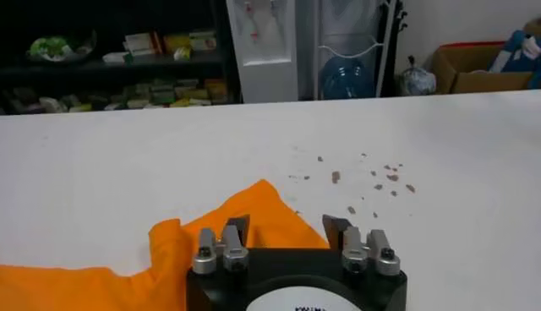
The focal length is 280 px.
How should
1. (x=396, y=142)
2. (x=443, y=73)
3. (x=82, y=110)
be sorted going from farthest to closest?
1. (x=82, y=110)
2. (x=443, y=73)
3. (x=396, y=142)

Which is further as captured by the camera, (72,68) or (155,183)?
(72,68)

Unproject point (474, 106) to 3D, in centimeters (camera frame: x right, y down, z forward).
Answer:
(25.7, -6.6, 35.5)

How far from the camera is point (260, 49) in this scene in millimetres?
1333

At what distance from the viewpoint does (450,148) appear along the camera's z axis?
0.301 m

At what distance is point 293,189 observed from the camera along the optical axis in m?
0.278

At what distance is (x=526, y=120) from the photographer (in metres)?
0.325

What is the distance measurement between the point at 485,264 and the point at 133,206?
307 millimetres

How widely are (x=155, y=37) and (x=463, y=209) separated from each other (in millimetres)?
1725

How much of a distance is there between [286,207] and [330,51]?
143.2 cm

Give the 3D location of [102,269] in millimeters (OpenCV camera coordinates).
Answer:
(-139, 90, 226)

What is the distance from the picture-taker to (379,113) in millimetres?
362

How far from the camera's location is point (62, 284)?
0.221 m

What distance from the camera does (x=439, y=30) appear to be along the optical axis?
5.054 ft

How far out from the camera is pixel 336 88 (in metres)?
1.455

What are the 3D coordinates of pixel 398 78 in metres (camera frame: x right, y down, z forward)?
(0.722, -0.465, 1.611)

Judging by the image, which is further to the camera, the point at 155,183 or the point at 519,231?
the point at 155,183

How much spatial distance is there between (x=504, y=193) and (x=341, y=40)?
1.548 metres

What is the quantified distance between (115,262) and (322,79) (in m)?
1.458

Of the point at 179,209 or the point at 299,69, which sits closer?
the point at 179,209

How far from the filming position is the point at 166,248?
21.1 centimetres

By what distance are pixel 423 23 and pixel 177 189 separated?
5.659 feet

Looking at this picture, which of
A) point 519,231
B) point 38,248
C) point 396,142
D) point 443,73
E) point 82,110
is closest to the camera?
point 519,231
